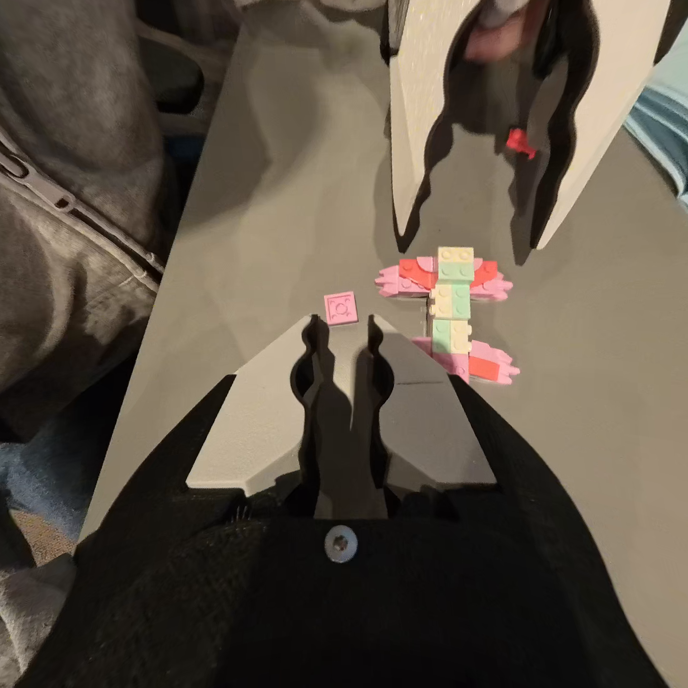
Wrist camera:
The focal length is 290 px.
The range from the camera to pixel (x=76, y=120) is 14.4 centimeters.
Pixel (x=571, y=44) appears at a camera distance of 10.8 centimeters.
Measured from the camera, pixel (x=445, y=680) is 3.7 centimeters away.
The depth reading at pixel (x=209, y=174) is 18.2 centimeters.
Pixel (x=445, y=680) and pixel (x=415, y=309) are 13.6 centimeters apart.
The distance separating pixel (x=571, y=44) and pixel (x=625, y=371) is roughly 14.1 centimeters.
